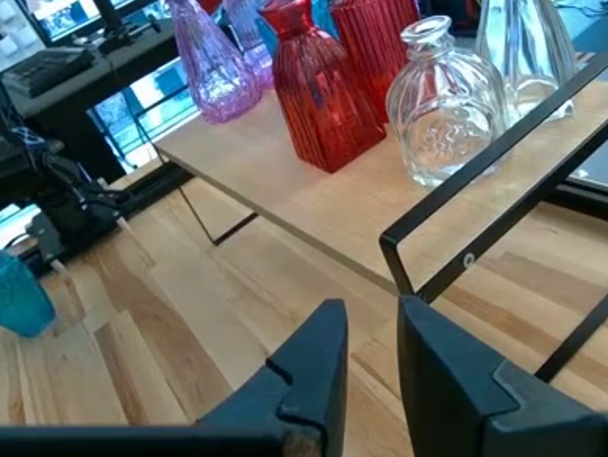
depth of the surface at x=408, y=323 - 90 millimeters
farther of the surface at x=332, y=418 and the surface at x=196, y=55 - the surface at x=196, y=55
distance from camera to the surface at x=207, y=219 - 690 millimeters
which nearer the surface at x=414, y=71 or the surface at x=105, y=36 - the surface at x=414, y=71
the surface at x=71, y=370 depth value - 540 millimeters
